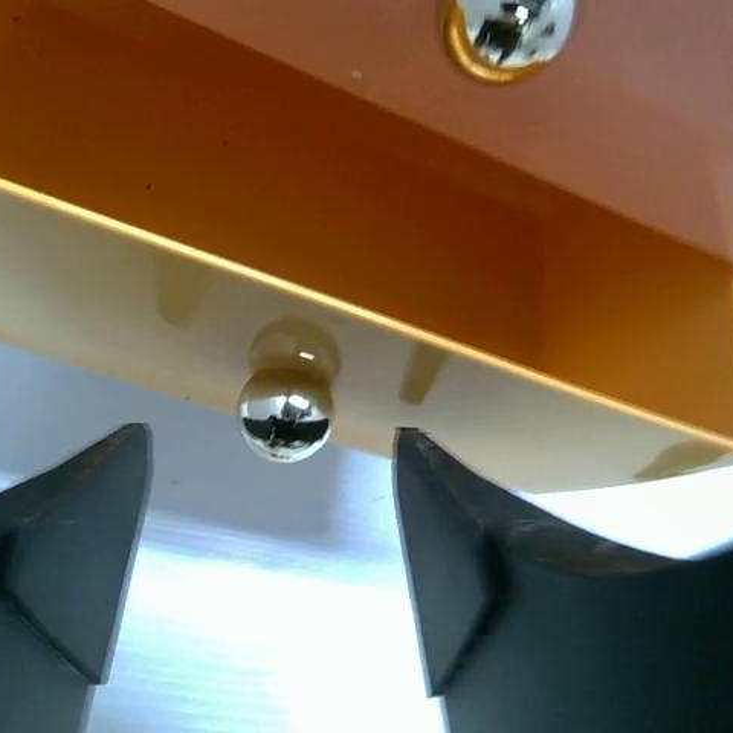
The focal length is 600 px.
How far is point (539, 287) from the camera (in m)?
0.23
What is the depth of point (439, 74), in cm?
11.3
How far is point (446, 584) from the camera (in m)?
0.10
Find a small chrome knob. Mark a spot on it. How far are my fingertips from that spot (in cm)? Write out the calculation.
Where the fingertips would meet: pixel (269, 440), depth ≈ 14.9 cm
Small chrome knob: pixel (501, 41), depth ≈ 9.4 cm
Ahead = object depth - fingertip depth = 9.4 - 14.9 = -5.5 cm
Right of the fingertips ≈ 3.9 cm
Down from the fingertips ≈ -6.9 cm
Distance = √(ahead² + right² + down²) = √((-5.5)² + 3.9² + (-6.9)²) = 9.6 cm
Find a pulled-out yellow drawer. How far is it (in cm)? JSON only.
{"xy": [96, 187], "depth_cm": 18.3}
